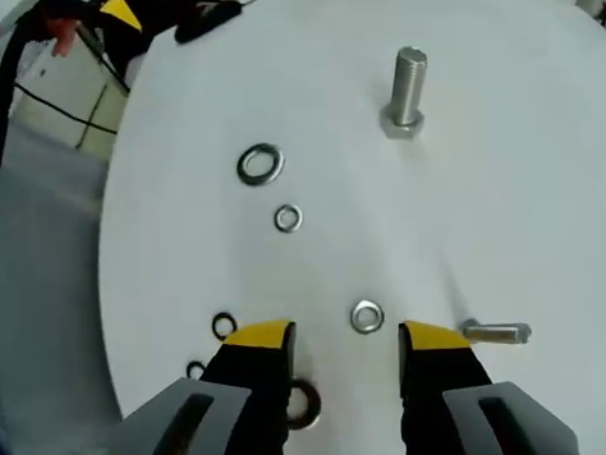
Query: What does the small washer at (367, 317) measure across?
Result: 0.7 inches
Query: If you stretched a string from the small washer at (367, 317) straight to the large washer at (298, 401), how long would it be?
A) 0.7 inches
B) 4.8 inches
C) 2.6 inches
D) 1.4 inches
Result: C) 2.6 inches
